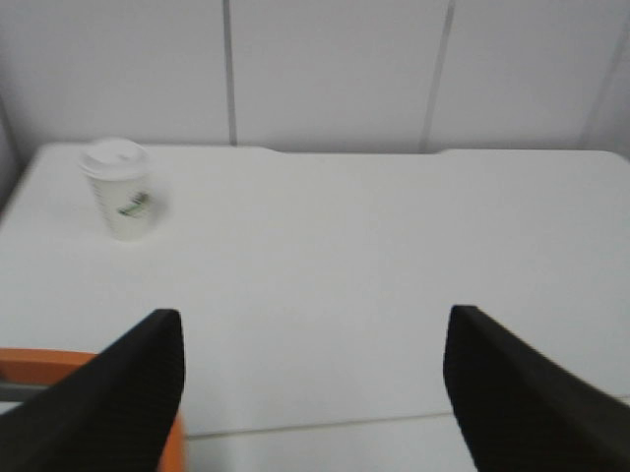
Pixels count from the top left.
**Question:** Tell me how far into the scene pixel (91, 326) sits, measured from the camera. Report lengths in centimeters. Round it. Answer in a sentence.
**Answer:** Relative to the camera, pixel (91, 326) sits at a depth of 57 cm.

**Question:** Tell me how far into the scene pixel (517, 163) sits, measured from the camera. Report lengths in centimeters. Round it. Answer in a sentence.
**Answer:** Relative to the camera, pixel (517, 163) sits at a depth of 102 cm.

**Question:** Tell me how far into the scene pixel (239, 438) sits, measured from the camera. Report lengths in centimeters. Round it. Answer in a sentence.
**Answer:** Relative to the camera, pixel (239, 438) sits at a depth of 47 cm.

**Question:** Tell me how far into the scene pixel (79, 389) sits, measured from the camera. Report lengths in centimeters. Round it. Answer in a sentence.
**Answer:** Relative to the camera, pixel (79, 389) sits at a depth of 8 cm.

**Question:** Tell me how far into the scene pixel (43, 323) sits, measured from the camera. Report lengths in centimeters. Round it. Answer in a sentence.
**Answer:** Relative to the camera, pixel (43, 323) sits at a depth of 57 cm.

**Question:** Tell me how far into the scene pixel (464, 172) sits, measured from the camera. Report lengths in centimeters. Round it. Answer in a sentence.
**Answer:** Relative to the camera, pixel (464, 172) sits at a depth of 97 cm.

